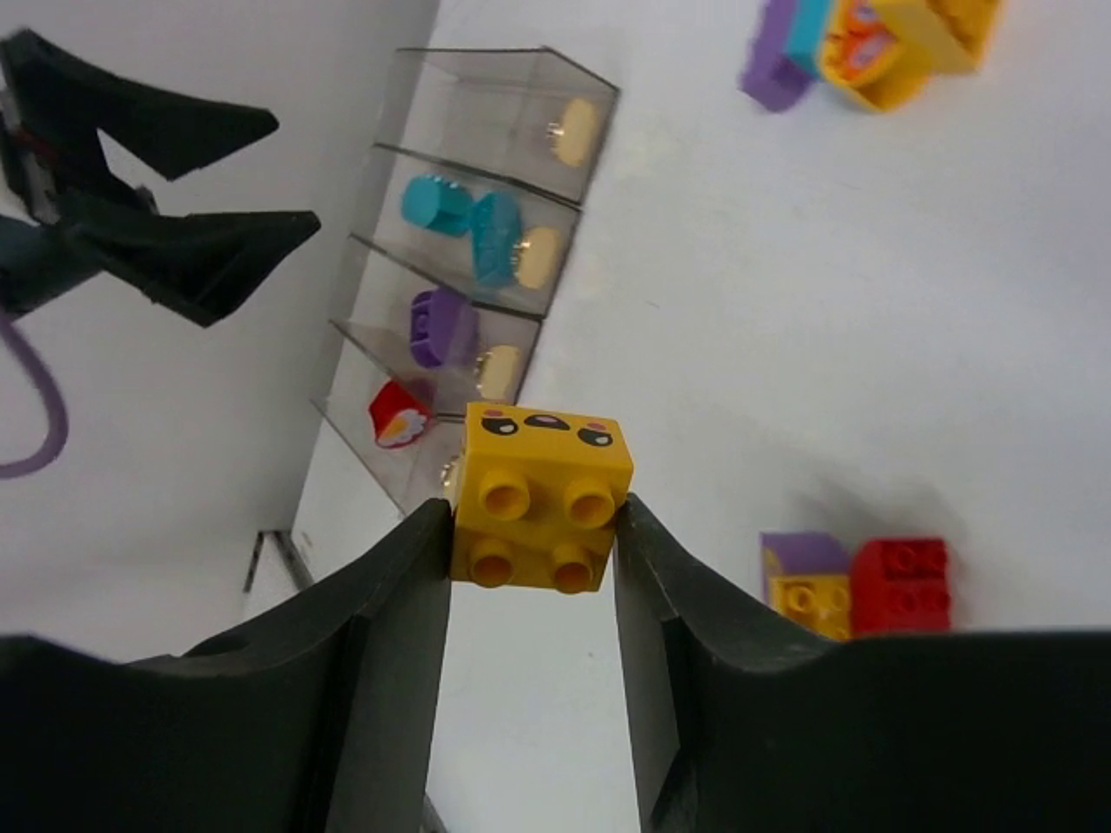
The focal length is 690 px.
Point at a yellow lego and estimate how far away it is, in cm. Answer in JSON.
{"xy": [542, 478], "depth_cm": 12.8}
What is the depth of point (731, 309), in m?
0.364
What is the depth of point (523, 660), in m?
0.469
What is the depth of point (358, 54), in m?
0.703
